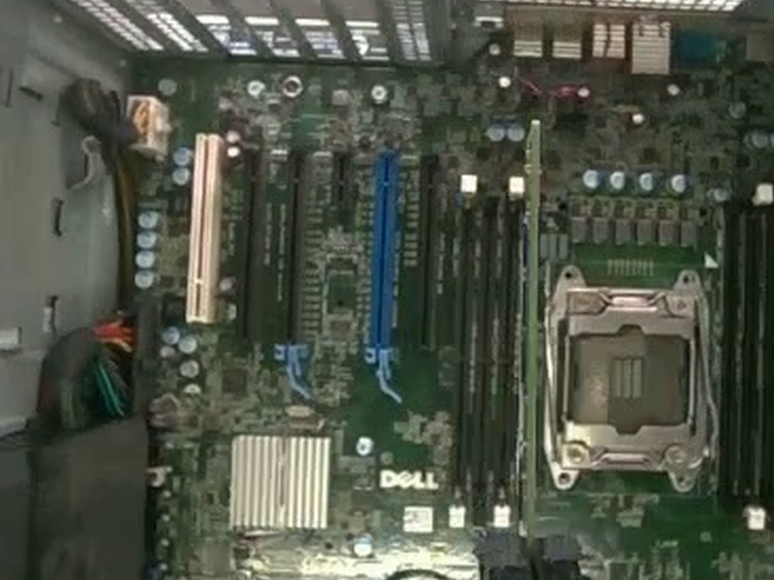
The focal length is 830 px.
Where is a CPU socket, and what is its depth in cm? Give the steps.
Pixel: (627, 349)
Edges: (628, 468), (631, 289)
Size in the image = √((631 - 628)² + (468 - 289)²) = 179 px
Physical size ≈ 8.3 cm
Distance = focal length × physical size / size in the image = 830 × 8.3 / 179 = 38.5 cm
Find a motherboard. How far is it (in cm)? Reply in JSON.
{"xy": [481, 296], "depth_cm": 38.6}
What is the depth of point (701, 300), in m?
0.388
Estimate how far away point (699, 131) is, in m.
0.396
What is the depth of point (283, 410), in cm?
38.4
